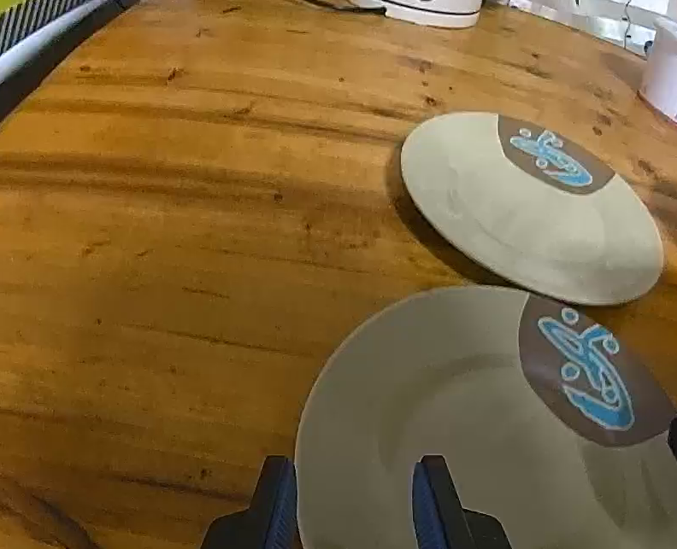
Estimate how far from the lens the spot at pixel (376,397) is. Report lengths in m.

0.165 m

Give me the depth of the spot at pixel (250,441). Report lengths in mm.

169 mm

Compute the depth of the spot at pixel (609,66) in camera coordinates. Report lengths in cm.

51.4 cm

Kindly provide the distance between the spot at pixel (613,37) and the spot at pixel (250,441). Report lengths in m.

0.734 m

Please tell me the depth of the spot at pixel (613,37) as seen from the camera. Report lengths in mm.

621 mm

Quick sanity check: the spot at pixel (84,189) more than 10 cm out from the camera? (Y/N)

Y

